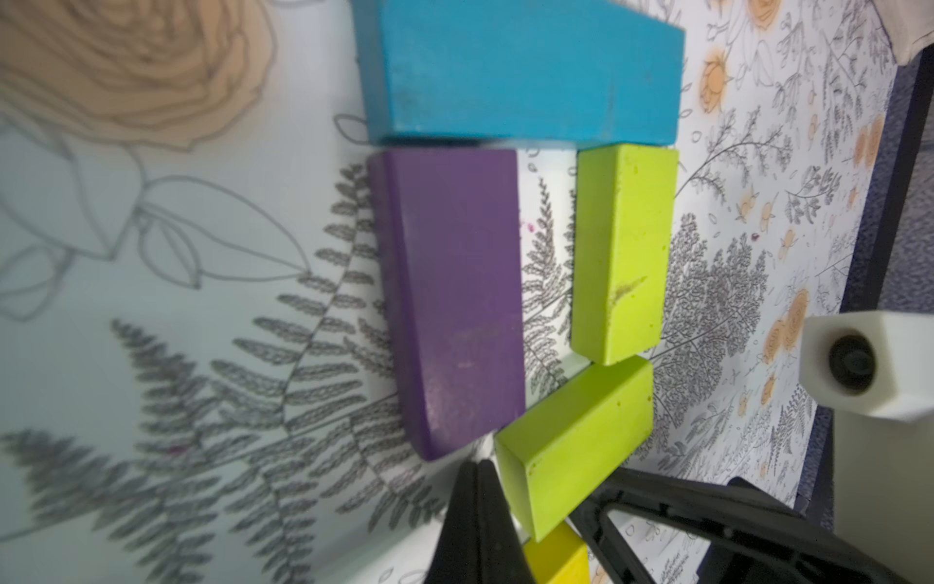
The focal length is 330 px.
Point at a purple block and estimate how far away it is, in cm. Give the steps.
Position in the image: (445, 193)
Edges: (441, 148), (456, 449)
Size in the image = √((456 - 441)² + (449 - 148)²) = 301 px
True size ≈ 5.9 cm
Distance from the camera = focal length × true size / size in the image = 330 × 5.9 / 301 = 6.5 cm
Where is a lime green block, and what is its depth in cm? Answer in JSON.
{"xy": [627, 175], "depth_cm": 8.9}
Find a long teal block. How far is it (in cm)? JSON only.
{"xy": [543, 71], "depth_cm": 6.8}
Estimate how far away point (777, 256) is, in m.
0.203
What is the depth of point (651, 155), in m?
0.092
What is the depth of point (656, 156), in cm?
9.4
